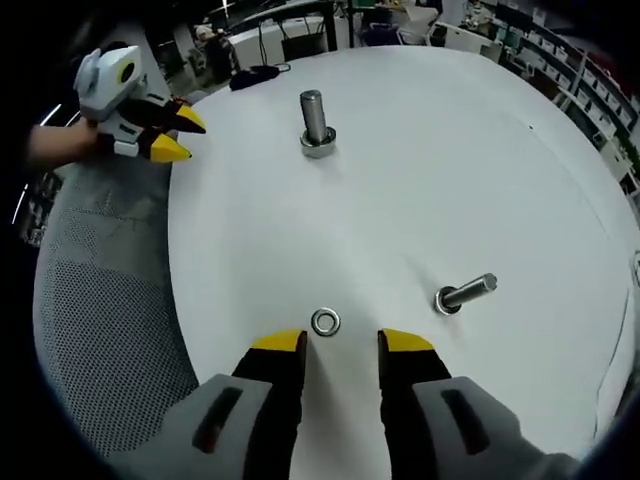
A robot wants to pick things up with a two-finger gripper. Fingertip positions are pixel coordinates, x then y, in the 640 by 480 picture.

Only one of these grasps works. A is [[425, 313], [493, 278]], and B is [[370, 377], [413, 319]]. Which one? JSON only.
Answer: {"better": "A", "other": "misses"}

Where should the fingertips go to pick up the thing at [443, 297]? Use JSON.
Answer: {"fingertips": [[448, 259], [476, 330]]}

